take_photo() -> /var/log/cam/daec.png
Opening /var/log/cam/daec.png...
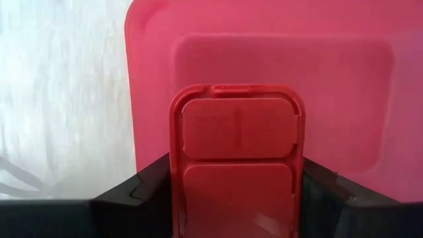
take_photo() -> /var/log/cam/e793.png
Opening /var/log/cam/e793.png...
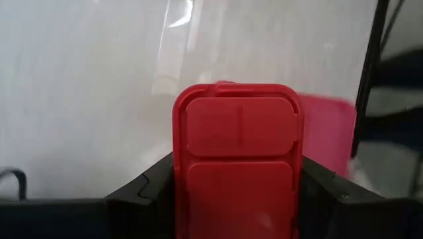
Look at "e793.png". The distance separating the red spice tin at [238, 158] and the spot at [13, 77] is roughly 27.8 cm.
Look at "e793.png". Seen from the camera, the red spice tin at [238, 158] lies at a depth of 7.6 cm.
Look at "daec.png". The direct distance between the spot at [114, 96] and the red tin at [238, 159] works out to 12.7 cm.
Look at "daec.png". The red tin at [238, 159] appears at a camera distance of 7.8 cm.
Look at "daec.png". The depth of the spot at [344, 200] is 5.8 cm.
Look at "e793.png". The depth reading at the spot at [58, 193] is 25.0 cm.
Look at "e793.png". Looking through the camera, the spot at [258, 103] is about 7.4 cm away.
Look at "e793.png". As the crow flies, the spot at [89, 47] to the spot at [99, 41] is 1.2 cm.
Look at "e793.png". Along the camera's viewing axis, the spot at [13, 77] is 22.8 cm out.
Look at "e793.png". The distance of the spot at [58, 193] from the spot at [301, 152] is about 28.4 cm.
